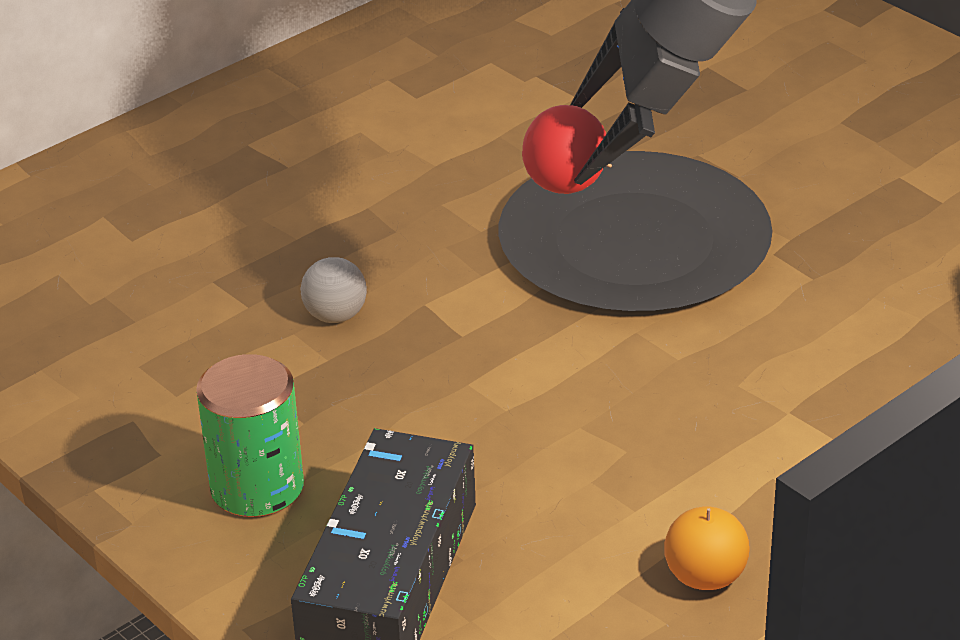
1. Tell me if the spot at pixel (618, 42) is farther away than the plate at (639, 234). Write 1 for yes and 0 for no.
0
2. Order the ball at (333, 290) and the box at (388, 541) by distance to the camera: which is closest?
the box
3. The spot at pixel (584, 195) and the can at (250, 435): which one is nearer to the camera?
the can at (250, 435)
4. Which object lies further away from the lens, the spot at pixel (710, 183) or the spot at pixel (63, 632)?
the spot at pixel (63, 632)
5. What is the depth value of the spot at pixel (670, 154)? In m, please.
2.10 metres
